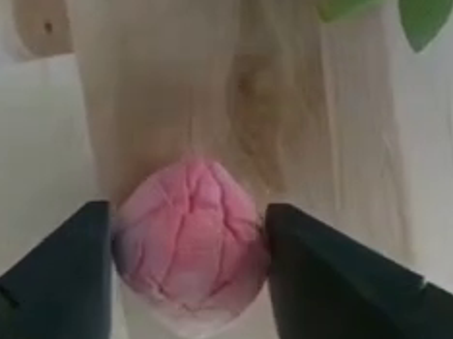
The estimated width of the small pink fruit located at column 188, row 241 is 1.1 inches.
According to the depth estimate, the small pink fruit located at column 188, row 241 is 3.9 inches from the camera.
